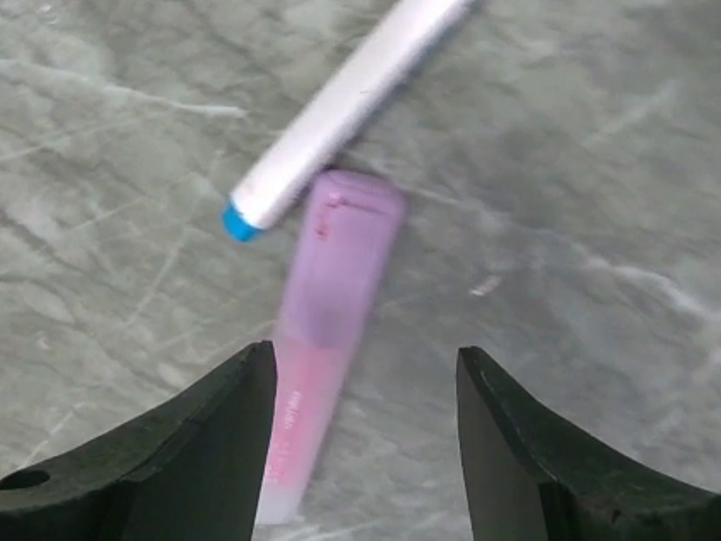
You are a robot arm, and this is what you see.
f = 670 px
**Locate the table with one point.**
<713, 212>

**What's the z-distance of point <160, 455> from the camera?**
8.5 centimeters

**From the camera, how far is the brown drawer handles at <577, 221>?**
can't see any brown drawer handles

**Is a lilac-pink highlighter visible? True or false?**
true

